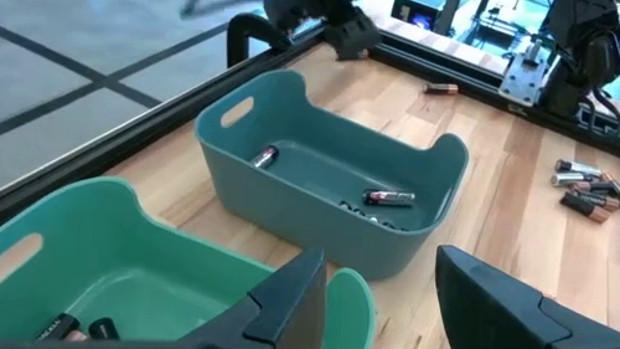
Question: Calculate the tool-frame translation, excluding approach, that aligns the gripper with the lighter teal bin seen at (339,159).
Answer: It's 2.0 centimeters left and 5.1 centimeters down.

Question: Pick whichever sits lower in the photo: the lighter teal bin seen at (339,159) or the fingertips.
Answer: The fingertips are lower in the photo.

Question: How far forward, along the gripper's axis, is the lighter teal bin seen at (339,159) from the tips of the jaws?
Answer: 30.8 centimeters.

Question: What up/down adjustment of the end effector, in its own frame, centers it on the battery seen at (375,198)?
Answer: Go 7.6 centimeters down.

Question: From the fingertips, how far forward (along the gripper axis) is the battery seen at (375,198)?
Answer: Approximately 26.0 centimeters.

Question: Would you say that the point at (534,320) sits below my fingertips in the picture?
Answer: Yes.

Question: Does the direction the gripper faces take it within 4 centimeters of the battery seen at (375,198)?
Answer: No.

